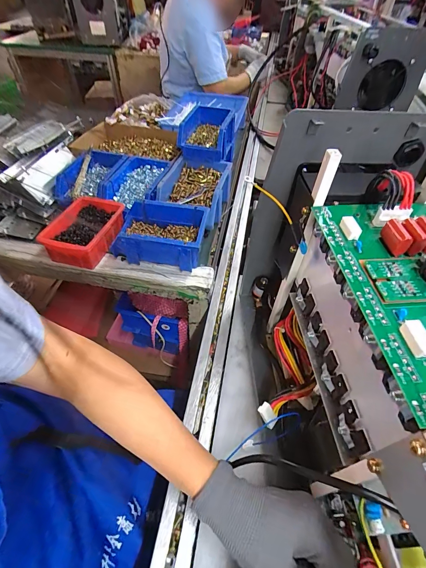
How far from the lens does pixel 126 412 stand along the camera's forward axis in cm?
30.6

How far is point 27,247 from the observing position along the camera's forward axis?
1.814 feet

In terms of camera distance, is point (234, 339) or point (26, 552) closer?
point (26, 552)

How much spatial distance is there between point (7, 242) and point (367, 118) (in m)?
0.606

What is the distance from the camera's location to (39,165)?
0.659 meters

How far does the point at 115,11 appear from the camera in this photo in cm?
174.2

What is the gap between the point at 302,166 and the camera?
338 mm

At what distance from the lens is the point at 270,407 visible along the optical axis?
0.342 metres

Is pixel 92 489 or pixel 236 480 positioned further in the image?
pixel 92 489

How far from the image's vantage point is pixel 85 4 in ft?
5.096

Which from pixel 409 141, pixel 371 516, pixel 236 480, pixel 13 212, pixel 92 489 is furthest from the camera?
pixel 13 212

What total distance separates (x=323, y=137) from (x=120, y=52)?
1765 millimetres

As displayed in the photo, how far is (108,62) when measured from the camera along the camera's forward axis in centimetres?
175.2

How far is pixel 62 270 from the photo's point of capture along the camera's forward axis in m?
0.532

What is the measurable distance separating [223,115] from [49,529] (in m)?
0.790

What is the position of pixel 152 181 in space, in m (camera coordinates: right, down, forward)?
(-0.131, -0.223, 0.643)

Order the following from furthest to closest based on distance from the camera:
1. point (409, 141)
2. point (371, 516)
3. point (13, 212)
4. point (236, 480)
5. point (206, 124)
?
point (206, 124)
point (13, 212)
point (409, 141)
point (236, 480)
point (371, 516)

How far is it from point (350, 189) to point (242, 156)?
643 mm

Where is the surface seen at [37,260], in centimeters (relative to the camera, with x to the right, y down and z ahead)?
(-31.6, -4.2, 53.2)

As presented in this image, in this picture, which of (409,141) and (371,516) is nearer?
(371,516)

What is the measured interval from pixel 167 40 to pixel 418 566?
147.3 centimetres

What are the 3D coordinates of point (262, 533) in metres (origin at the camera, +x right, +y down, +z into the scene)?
(0.043, 0.216, 0.256)

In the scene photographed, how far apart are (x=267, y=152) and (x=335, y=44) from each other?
316 mm
